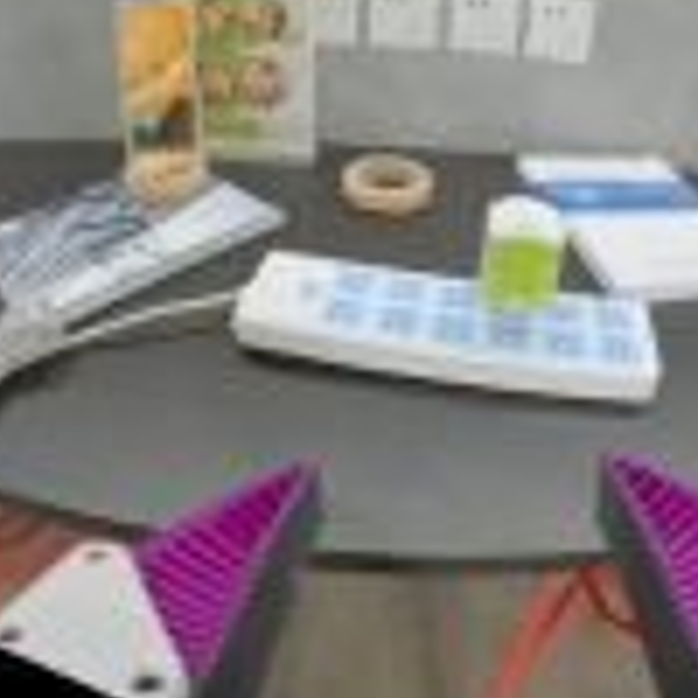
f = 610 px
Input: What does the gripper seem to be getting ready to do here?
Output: It seems to be about to handle the green and white object on the power strip, perhaps to plug it in or unplug it.
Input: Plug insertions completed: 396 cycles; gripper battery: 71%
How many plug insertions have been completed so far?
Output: 396 cycles of plug insertion have been completed.
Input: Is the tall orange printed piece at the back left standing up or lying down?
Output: It is standing upright.
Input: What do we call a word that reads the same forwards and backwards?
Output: A palindrome
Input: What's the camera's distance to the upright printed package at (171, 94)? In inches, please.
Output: Around 23.9 inches.
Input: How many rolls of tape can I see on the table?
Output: There is one roll of tape.
